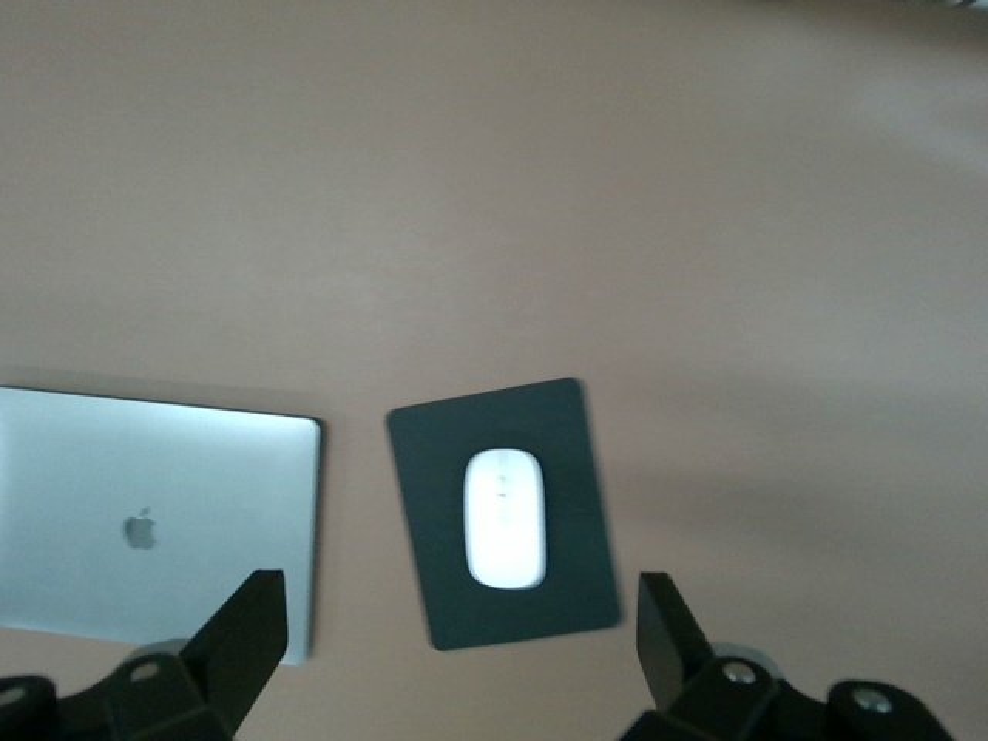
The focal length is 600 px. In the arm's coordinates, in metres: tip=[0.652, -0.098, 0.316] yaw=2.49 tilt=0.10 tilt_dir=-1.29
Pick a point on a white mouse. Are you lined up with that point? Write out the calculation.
White mouse: at (502, 479)
Where the gripper would land: (517, 441)
Error right in the picture ≈ -0.011 m
Error up in the picture ≈ -0.025 m
Picture right, in the arm's axes = (cos(yaw), sin(yaw)) = (cos(2.49), sin(2.49)) = (-0.795, 0.606)
Picture up, in the arm's axes = (-sin(yaw), cos(yaw)) = (-0.606, -0.795)
Move = error right × picture right + error up × picture up = -0.011 × (-0.795, 0.606) + (-0.025) × (-0.606, -0.795) = (0.024, 0.013) m
Target = tip + move = (0.652, -0.098) + (0.024, 0.013) = (0.676, -0.085) m
Length of the move = √(0.024² + 0.013²) = 0.027 m
Lined up (within 0.02 m)? 0.027 ≥ 0.02, so no
